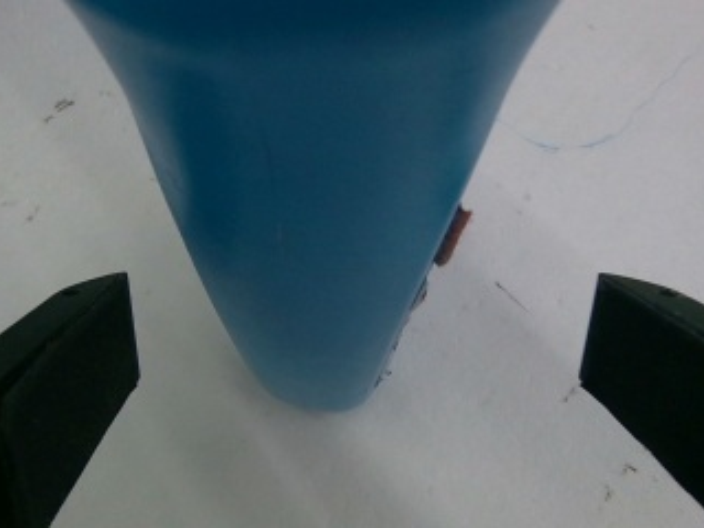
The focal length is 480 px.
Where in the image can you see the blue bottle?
(322, 199)

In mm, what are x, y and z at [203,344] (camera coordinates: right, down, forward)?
(-54, 29, 171)

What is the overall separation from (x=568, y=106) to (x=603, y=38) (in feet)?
0.164

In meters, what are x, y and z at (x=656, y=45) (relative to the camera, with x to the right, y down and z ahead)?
(0.147, -0.106, 0.243)

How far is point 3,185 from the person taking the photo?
0.194 meters

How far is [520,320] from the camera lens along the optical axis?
0.597 feet

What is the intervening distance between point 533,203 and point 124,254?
6.59 inches

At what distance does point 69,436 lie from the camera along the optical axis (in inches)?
2.69

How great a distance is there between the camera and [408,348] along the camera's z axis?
0.175 metres

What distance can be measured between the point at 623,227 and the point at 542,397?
0.080m

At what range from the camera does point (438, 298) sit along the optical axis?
7.23 inches

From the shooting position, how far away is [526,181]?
0.680 ft

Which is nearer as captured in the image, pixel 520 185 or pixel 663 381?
pixel 663 381

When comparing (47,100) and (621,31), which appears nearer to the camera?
(47,100)

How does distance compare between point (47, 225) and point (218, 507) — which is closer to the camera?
point (218, 507)

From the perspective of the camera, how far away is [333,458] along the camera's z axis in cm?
15.9

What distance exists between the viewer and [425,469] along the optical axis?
0.522 feet

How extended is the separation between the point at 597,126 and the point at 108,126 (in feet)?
0.721
